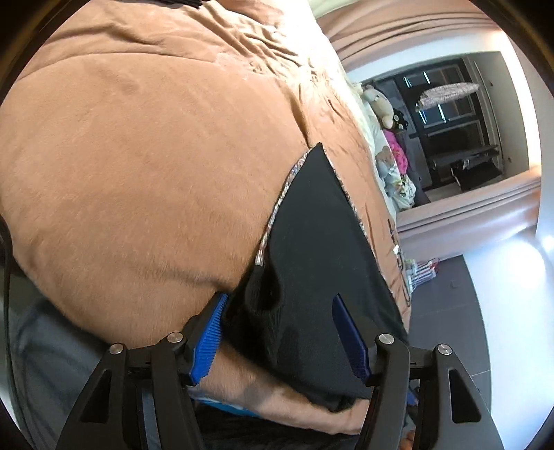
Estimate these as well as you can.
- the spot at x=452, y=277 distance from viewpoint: 1550 mm
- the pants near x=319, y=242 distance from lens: 227 mm
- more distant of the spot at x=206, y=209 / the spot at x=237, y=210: The spot at x=237, y=210
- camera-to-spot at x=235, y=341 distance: 111 mm
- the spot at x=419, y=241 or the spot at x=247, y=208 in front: The spot at x=247, y=208
